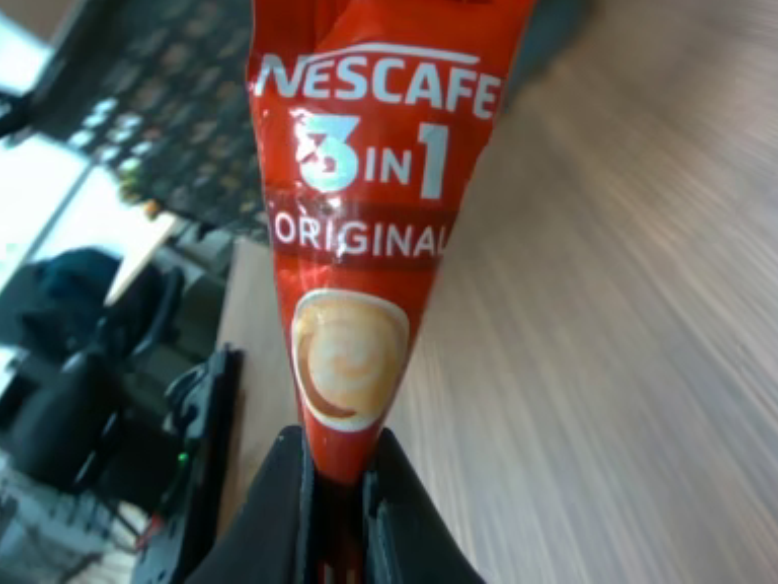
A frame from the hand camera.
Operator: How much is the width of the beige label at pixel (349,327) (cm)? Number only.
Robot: 1.3
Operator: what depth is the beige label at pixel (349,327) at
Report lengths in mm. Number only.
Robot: 76
